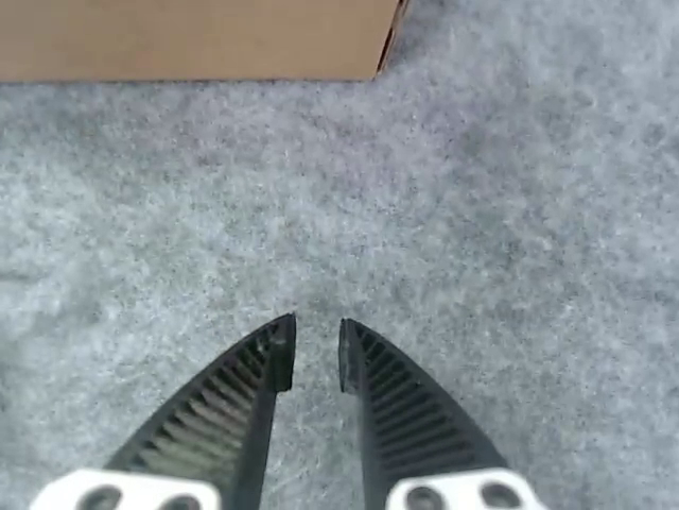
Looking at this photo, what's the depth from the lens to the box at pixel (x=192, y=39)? It's 15.7 centimetres away.
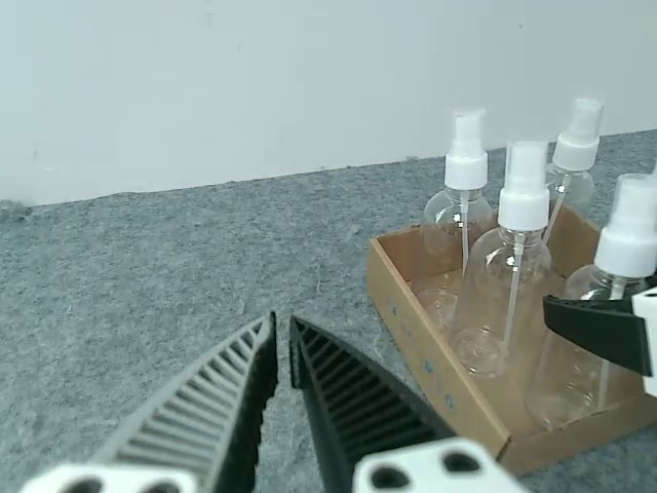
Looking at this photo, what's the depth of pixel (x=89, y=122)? It's 40.4 centimetres away.
